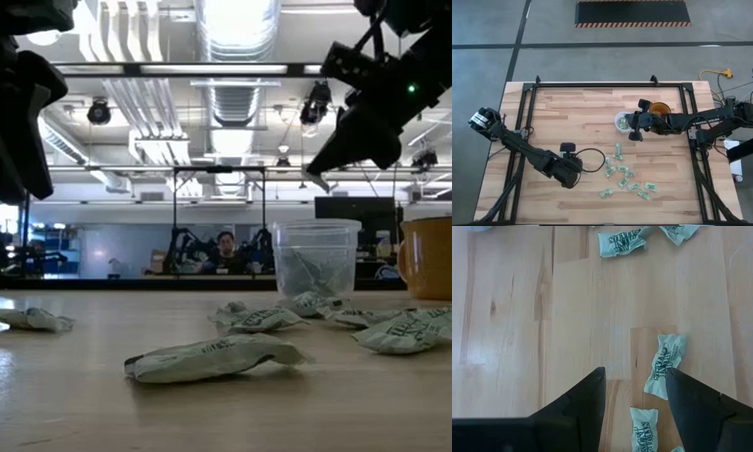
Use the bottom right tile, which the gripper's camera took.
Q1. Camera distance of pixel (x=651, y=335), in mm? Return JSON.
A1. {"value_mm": 184}

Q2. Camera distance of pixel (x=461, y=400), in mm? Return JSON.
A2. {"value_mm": 254}

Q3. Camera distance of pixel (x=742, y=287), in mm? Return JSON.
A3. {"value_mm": 162}

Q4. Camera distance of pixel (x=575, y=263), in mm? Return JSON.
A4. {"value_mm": 224}

